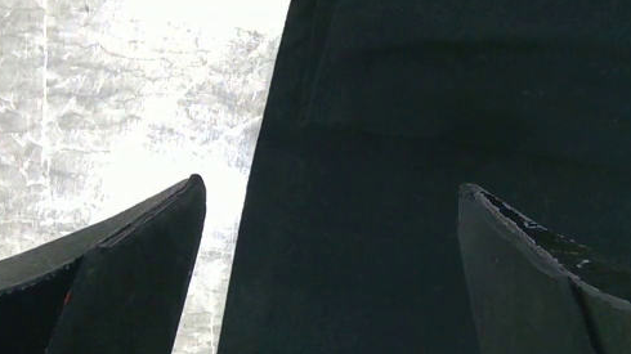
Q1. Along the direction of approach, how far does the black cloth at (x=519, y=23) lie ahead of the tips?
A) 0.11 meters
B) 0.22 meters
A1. A)

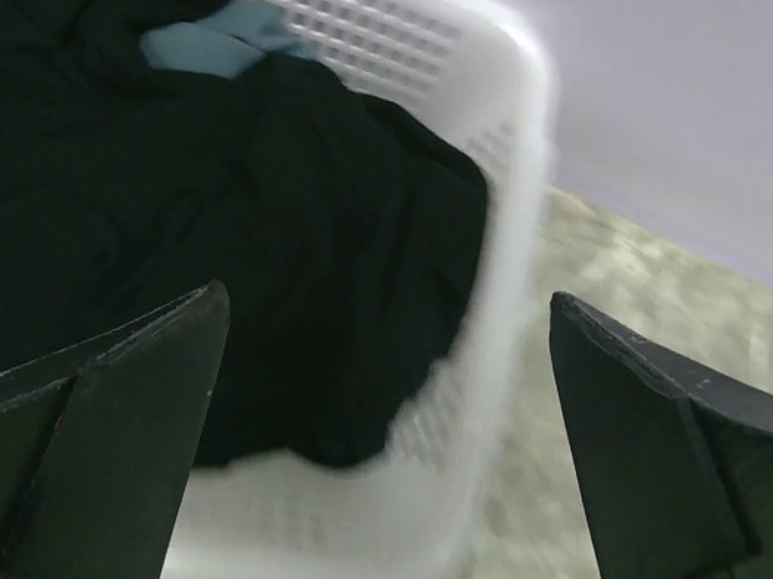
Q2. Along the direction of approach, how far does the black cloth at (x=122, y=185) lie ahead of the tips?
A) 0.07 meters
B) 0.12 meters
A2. A)

